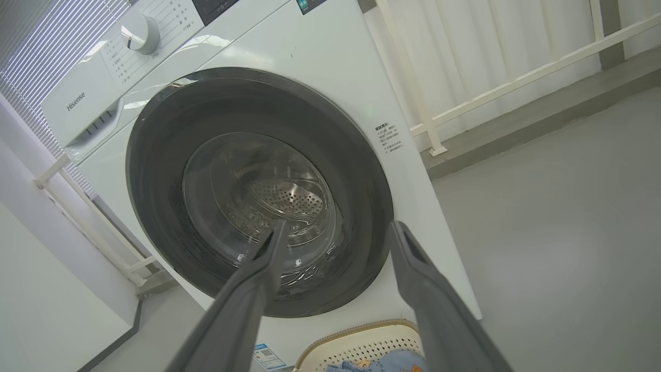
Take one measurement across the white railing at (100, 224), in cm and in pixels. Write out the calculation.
Real size: about 68.0 cm
Endpoints: (49, 168), (140, 268)
Apparent size = sqrt((140 - 49)^2 + (268 - 168)^2) = 135 px
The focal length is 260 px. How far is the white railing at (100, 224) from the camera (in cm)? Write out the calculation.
Distance = focal length * real size / apparent size = 260 * 68.0 / 135 = 131.0 cm
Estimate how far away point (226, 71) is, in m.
0.339
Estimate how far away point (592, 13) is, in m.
0.937
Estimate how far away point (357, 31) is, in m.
0.331
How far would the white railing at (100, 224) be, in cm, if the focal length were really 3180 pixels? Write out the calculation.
Distance = focal length * real size / apparent size = 3180 * 68.0 / 135 = 1601.8 cm
